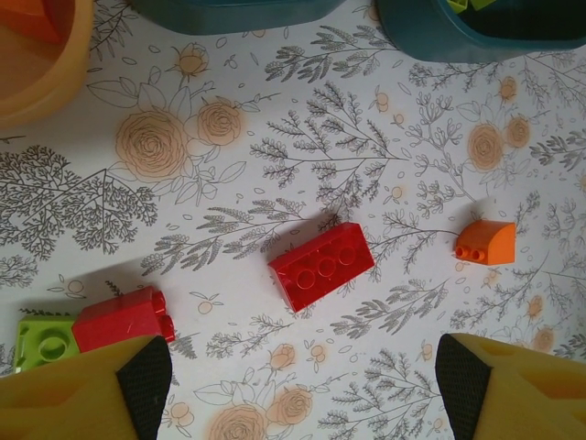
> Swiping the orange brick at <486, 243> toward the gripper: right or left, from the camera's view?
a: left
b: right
a
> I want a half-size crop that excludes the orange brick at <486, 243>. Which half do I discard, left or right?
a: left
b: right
b
